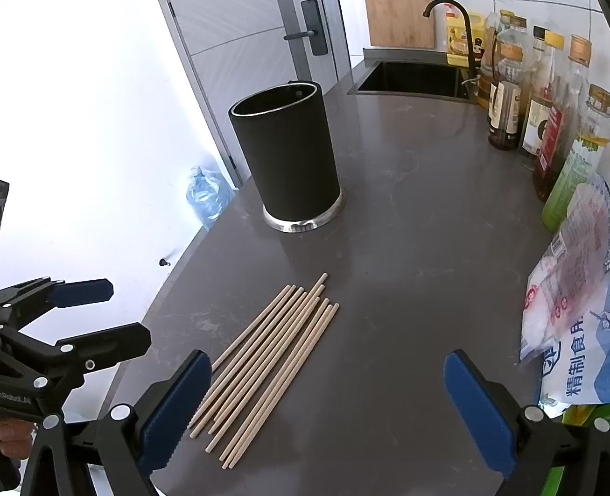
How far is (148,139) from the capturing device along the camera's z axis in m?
1.296

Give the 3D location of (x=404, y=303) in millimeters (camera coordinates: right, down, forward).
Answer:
(100, 55, 273)

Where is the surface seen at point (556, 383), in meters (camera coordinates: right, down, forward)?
(0.204, 0.105, 0.145)

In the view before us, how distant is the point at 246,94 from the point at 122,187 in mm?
807

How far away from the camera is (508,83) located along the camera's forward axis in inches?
13.08

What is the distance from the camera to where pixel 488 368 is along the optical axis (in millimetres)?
206

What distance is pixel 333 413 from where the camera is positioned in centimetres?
21.8

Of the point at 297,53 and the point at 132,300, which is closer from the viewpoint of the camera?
the point at 297,53

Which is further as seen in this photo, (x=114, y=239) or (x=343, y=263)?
(x=114, y=239)

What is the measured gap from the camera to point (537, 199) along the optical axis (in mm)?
320

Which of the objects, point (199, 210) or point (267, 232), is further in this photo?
point (199, 210)

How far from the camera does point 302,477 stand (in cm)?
18.4

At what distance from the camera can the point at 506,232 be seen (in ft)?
0.976

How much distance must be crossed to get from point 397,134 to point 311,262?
1.077ft

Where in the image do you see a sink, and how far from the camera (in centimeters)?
(412, 79), 92.2 centimeters

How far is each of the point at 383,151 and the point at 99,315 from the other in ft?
4.815

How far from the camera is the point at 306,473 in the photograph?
0.186m

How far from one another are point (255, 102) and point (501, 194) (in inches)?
14.25
